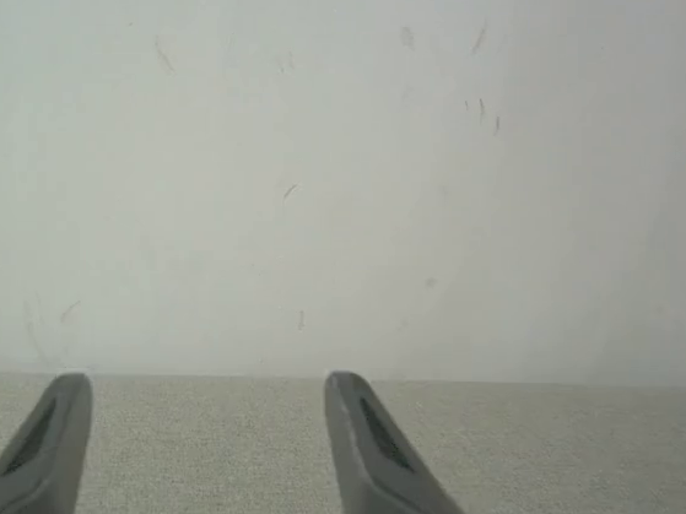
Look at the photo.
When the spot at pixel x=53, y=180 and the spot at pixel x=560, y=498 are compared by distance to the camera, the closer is the spot at pixel x=560, y=498.
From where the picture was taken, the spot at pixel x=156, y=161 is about 504 millimeters away.
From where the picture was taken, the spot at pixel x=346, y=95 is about 526 millimeters away.
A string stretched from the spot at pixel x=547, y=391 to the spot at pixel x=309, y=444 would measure 198 millimeters.
